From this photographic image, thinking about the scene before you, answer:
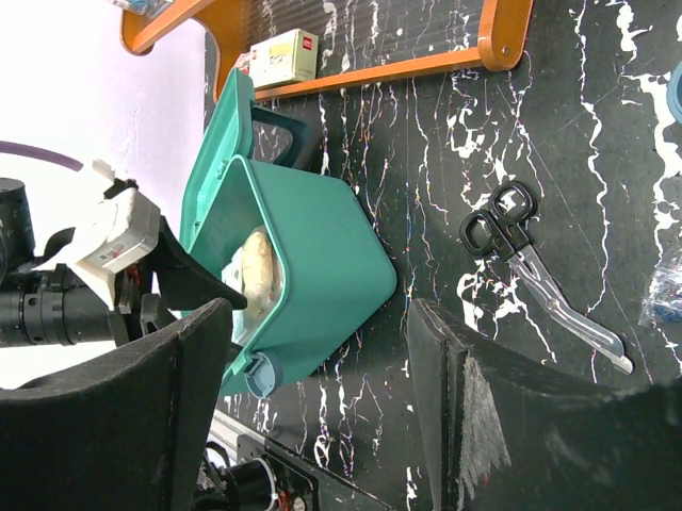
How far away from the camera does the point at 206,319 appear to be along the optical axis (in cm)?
11.7

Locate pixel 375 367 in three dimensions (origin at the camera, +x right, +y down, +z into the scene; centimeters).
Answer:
(3.3, 10.4, 40.4)

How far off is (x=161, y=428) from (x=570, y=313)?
0.832 feet

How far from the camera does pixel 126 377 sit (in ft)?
0.248

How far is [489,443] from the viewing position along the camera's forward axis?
0.074m

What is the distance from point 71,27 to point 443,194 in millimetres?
709

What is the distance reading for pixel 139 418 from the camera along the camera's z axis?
3.01 inches

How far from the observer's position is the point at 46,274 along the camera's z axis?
297mm

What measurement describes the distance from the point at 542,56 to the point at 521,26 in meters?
0.026

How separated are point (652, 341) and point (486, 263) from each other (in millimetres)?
114

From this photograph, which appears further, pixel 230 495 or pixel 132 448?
pixel 230 495

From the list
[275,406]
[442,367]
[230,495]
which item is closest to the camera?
[442,367]

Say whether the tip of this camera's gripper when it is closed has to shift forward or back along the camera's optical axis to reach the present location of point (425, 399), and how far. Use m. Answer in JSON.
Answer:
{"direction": "back", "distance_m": 0.028}

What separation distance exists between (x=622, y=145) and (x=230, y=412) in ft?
2.030

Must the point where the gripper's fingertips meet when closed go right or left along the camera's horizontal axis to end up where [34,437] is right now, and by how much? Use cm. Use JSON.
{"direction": "left", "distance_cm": 2.9}

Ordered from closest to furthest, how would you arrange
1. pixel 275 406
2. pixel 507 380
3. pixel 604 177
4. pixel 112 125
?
pixel 507 380 < pixel 604 177 < pixel 275 406 < pixel 112 125

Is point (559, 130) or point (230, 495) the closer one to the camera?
point (559, 130)

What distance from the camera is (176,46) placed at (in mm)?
786

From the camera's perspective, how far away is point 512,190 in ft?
0.981

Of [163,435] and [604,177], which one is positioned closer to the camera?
[163,435]

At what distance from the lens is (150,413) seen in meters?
0.081

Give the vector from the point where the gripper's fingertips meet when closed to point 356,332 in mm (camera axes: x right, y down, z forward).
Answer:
(23, 58, 279)

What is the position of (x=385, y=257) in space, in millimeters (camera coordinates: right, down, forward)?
(40, -2, 391)

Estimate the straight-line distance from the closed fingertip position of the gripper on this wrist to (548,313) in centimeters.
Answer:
19.2

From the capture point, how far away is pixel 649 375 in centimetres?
23.2

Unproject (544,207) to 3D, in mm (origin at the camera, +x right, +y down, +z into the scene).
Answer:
(136, -35, 281)

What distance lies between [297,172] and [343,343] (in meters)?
0.182
